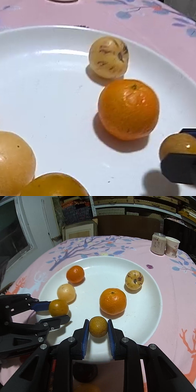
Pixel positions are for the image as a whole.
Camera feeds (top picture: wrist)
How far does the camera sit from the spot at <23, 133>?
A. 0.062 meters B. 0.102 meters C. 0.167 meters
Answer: C. 0.167 meters
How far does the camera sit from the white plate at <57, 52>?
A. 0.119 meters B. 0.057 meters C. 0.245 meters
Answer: C. 0.245 meters
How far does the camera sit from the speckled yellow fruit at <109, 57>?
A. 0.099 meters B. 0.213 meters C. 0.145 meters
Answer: B. 0.213 meters
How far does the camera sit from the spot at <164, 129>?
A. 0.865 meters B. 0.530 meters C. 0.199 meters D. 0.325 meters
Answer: C. 0.199 meters
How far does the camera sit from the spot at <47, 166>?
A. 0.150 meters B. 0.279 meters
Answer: A. 0.150 meters
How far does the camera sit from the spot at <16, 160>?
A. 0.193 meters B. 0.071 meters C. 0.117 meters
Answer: C. 0.117 meters
